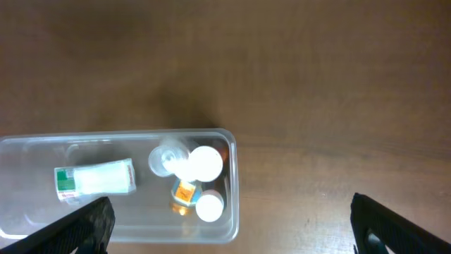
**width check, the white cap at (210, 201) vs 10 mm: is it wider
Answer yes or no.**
Yes.

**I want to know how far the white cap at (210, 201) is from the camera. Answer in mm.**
251

